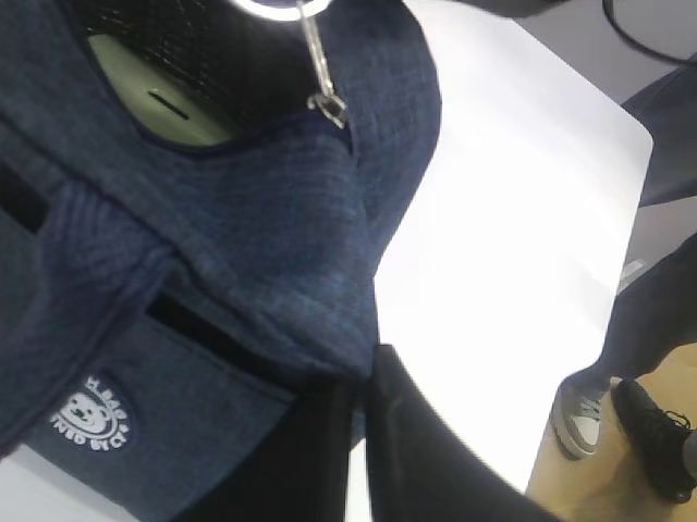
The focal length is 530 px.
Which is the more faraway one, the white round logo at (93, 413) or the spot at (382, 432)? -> The white round logo at (93, 413).
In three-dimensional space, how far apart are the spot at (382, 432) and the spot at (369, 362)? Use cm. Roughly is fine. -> 2 centimetres.
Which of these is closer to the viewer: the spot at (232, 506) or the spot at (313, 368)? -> The spot at (232, 506).
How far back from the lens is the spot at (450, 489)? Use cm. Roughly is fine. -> 7 centimetres.
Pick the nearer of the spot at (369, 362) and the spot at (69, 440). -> The spot at (369, 362).
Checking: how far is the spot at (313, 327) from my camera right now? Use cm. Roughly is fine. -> 10 centimetres.
